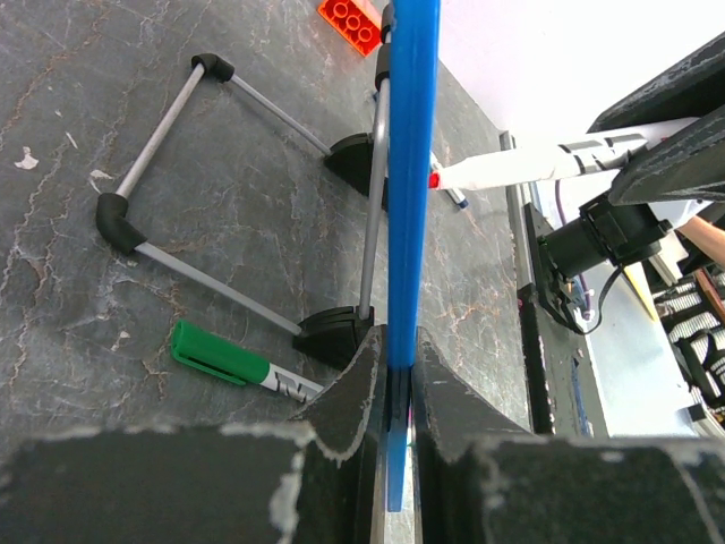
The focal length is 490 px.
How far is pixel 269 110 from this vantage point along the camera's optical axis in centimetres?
32.7

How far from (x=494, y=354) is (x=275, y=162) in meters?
0.227

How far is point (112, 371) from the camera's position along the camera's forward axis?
17.9 centimetres

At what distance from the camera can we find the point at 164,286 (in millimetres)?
210

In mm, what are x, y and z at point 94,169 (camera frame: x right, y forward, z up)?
(-111, 214, 43)

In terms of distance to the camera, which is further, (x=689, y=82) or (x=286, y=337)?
(x=286, y=337)

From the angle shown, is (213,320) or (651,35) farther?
(651,35)

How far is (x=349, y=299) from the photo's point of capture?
0.292 metres

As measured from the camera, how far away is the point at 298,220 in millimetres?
294

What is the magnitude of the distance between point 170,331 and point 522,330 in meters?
0.359

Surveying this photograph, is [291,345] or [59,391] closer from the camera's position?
[59,391]

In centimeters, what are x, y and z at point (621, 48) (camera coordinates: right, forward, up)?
(38.7, 69.8, 33.6)

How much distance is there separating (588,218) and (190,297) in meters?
0.486

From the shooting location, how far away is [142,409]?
7.08 inches

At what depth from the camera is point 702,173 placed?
121 millimetres

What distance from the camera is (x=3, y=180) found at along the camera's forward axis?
18.5 centimetres

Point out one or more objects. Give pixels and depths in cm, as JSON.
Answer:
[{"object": "counter", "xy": [44, 204], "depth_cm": 19.2}]

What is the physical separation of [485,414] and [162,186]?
0.201 metres
